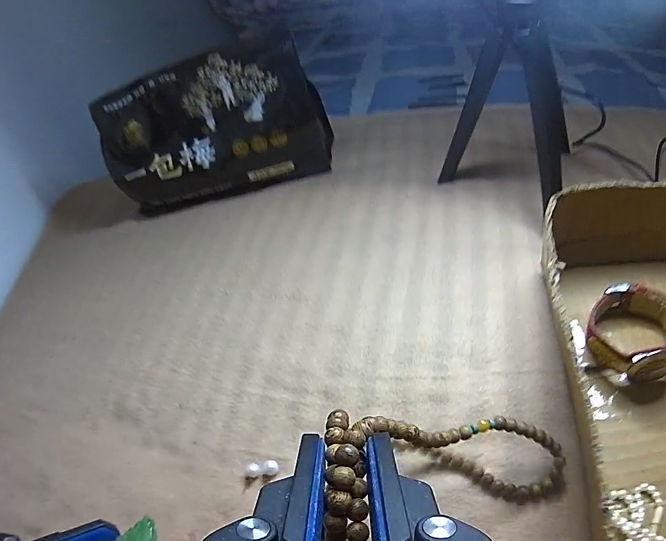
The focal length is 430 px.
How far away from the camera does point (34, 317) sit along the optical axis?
415mm

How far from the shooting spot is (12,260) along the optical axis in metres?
0.50

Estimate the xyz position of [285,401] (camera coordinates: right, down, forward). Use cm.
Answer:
(-3.0, 8.0, 25.2)

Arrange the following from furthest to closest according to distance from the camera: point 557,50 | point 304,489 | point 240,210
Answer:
point 557,50 → point 240,210 → point 304,489

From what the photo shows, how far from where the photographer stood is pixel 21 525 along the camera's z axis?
0.23 m

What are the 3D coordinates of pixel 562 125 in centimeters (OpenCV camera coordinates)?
(20.3, -13.8, 32.9)

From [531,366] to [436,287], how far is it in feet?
0.28

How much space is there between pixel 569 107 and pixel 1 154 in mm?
751

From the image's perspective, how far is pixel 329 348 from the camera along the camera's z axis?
271 millimetres

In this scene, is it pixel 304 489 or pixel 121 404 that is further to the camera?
pixel 121 404

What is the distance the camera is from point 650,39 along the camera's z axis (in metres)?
0.58

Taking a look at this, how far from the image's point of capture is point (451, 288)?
278 millimetres

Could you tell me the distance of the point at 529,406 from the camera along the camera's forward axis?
0.20 metres

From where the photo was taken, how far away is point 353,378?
0.821 ft

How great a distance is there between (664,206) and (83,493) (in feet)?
1.48

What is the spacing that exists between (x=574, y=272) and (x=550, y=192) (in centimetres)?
6.1

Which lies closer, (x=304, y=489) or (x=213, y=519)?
(x=304, y=489)
